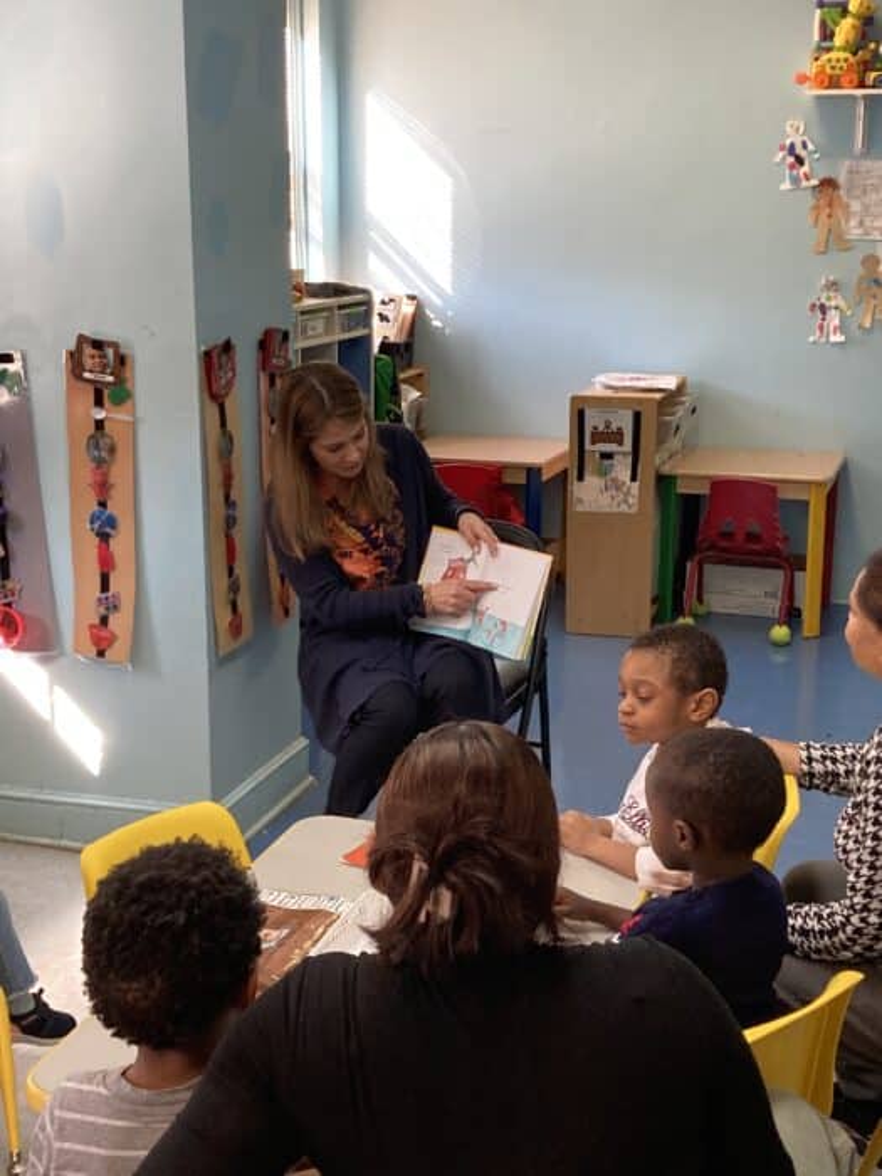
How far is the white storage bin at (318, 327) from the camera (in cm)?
489.1
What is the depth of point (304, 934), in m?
1.771
